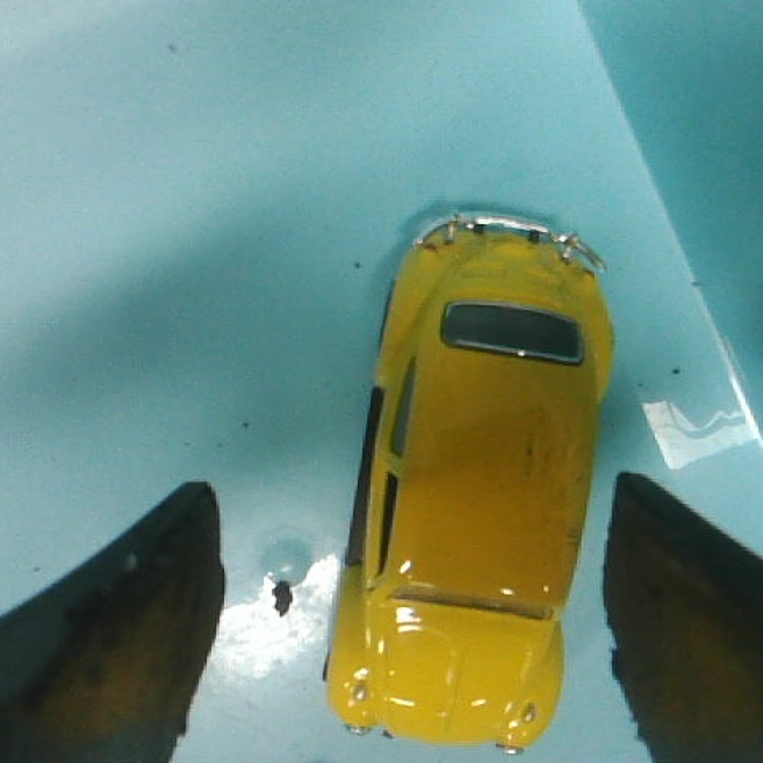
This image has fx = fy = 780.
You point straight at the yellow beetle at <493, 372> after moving 1.5 cm right and 2.0 cm up.
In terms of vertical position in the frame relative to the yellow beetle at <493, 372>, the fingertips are further down.
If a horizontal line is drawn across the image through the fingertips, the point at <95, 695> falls below it.
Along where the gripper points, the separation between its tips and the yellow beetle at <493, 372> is 2.9 cm.
